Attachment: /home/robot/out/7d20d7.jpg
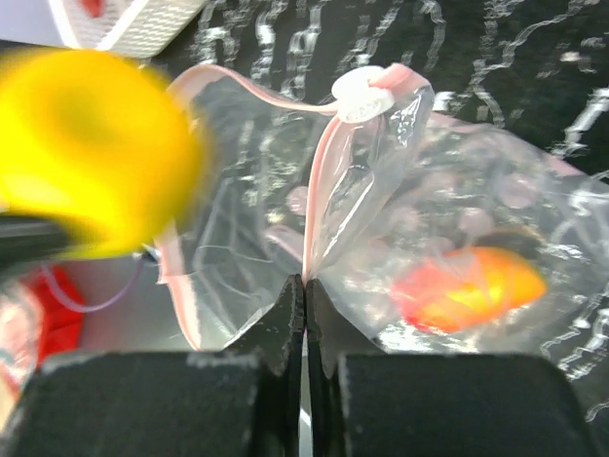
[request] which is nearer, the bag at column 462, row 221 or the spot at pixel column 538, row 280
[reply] spot at pixel column 538, row 280
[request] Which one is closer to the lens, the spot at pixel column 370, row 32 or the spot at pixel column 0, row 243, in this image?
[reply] spot at pixel column 0, row 243
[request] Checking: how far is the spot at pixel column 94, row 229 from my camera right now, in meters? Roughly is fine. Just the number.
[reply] 0.12
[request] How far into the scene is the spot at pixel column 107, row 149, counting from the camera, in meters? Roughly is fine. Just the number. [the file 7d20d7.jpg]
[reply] 0.12
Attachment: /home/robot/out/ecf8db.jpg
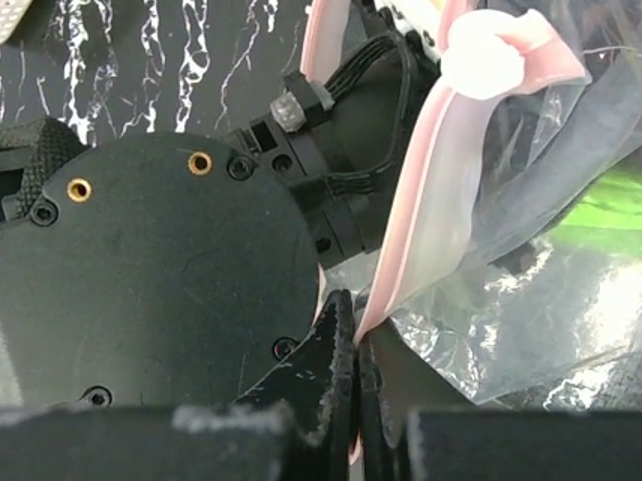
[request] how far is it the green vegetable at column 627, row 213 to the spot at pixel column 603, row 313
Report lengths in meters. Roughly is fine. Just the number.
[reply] 0.06
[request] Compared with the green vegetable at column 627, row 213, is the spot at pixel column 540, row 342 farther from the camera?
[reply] yes
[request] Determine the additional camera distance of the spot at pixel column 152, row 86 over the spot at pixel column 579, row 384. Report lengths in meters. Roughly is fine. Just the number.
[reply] 0.14
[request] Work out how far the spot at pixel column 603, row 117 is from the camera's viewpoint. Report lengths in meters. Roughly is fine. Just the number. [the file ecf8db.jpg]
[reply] 0.22
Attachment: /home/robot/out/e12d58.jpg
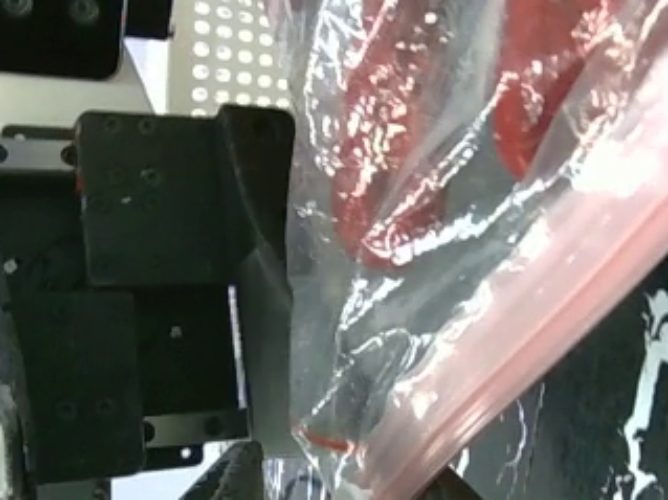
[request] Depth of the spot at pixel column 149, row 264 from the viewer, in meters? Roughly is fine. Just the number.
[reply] 0.22
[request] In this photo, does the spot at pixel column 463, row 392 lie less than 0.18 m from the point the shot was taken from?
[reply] yes
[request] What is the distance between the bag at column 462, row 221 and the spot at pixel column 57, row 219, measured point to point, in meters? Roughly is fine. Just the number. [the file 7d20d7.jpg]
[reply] 0.30
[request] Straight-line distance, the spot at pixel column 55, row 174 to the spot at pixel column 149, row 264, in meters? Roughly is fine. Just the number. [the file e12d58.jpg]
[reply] 0.04
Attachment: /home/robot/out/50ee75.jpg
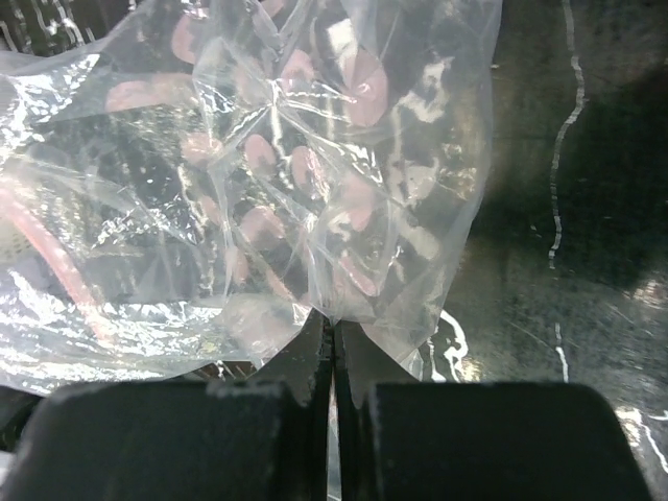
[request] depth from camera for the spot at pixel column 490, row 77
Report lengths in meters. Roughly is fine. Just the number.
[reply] 0.13
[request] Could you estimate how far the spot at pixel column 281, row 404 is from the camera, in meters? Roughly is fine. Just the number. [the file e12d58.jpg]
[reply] 0.19
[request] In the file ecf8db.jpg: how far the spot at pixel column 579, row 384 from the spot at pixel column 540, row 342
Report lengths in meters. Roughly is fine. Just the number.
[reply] 0.03
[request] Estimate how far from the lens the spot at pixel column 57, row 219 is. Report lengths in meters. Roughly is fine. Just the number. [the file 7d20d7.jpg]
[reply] 0.11
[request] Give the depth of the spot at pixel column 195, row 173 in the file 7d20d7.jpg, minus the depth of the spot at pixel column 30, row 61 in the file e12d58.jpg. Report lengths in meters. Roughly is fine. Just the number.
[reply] -0.11
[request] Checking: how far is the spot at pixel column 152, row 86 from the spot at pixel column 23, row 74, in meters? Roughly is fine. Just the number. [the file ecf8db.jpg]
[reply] 0.18
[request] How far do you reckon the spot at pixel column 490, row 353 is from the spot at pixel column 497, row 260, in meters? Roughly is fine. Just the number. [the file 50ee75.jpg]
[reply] 0.04
